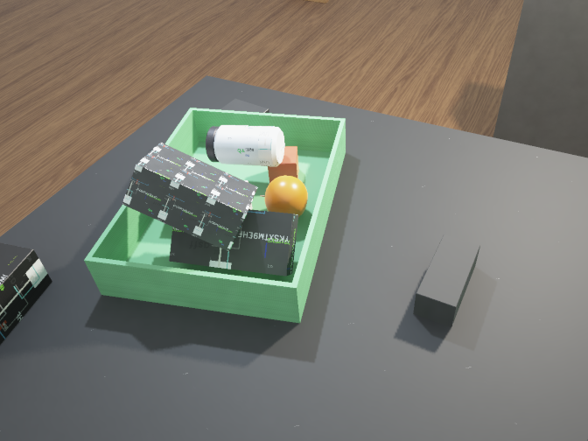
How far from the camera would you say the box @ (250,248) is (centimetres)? In this image, the depth of the box @ (250,248) is roughly 75.6 centimeters.
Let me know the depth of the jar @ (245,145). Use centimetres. The distance between the lens and the jar @ (245,145) is 85.8 centimeters.
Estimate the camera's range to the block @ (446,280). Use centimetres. The camera is separated from the block @ (446,280) by 69.9 centimeters.
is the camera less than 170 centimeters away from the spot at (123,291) yes
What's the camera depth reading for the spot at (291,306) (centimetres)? The spot at (291,306) has a depth from the camera of 69.8 centimeters.
